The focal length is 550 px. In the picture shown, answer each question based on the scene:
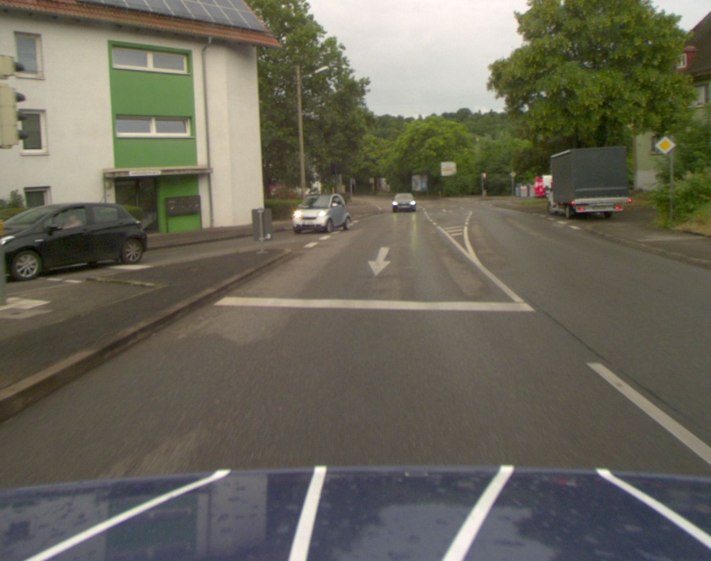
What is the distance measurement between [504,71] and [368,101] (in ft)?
51.8

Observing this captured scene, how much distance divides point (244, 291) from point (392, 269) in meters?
3.57

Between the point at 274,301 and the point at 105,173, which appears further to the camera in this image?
the point at 105,173

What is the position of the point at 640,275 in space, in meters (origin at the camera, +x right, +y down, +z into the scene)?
(5.13, -0.14, 10.57)

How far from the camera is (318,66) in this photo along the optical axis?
37357 millimetres

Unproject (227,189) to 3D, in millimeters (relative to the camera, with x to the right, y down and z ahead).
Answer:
(-5952, -4091, 24357)

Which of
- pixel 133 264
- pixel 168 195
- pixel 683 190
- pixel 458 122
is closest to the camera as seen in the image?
pixel 133 264

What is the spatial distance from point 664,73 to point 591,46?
171 inches

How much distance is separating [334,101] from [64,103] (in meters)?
23.6

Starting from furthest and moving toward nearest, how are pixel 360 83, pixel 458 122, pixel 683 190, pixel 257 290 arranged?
1. pixel 458 122
2. pixel 360 83
3. pixel 683 190
4. pixel 257 290

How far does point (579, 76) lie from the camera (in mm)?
28549

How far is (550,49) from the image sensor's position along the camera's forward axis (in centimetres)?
2958

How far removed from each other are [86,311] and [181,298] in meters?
1.28

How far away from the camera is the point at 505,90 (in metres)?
31.2

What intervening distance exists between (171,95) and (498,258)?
15.8 meters

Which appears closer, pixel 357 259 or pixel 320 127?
pixel 357 259

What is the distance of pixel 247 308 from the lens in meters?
7.70

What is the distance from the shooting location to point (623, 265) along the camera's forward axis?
39.1 ft

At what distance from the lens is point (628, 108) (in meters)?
28.3

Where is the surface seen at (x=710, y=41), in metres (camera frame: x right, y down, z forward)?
(22.82, -15.49, 35.31)

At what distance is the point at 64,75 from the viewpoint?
18.6 meters

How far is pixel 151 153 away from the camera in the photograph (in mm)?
21481

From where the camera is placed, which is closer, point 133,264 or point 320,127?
point 133,264
